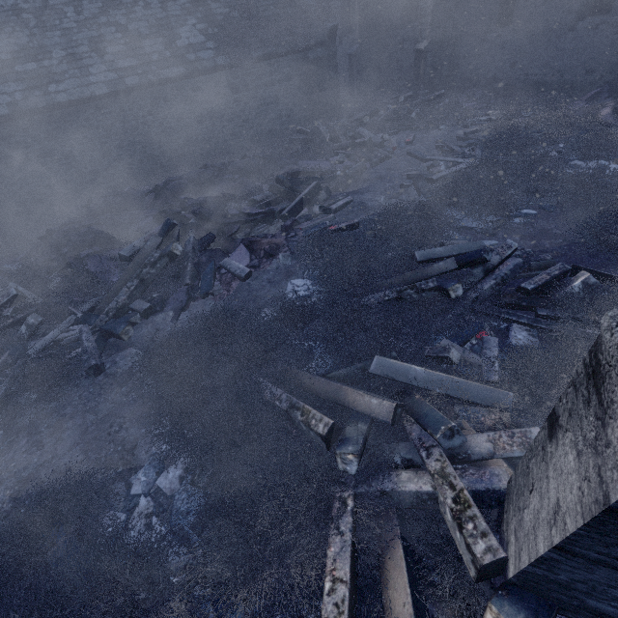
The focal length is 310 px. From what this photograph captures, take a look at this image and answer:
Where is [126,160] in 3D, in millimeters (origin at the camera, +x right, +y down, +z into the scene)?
(-6296, -5127, 10688)

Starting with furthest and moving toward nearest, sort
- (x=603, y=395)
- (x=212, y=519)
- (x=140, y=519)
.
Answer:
1. (x=140, y=519)
2. (x=212, y=519)
3. (x=603, y=395)

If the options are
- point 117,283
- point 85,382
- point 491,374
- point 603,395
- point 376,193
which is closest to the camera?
point 603,395

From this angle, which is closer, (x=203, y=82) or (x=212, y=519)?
(x=212, y=519)

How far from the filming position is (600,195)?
535 cm

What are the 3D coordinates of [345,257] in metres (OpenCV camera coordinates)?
(0.60, -0.86, 5.14)

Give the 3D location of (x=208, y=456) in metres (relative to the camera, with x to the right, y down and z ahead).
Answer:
(-0.99, 1.44, 3.03)

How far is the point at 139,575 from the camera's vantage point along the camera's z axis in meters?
2.45

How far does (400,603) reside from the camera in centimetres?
202

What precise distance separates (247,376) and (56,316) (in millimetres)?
4181

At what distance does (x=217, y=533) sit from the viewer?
259cm

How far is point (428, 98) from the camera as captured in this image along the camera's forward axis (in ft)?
40.6

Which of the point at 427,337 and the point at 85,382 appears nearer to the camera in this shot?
the point at 427,337

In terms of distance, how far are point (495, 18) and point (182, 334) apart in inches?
596

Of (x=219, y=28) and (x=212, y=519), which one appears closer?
(x=212, y=519)

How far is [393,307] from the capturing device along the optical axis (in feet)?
13.3

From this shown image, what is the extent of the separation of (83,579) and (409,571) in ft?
8.25

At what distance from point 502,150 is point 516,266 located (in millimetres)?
5357

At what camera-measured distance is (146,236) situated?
22.4ft

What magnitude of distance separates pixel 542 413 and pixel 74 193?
1351 cm

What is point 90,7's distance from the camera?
979 centimetres

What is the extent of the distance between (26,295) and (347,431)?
6629mm

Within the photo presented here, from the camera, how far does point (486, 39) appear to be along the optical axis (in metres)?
11.4
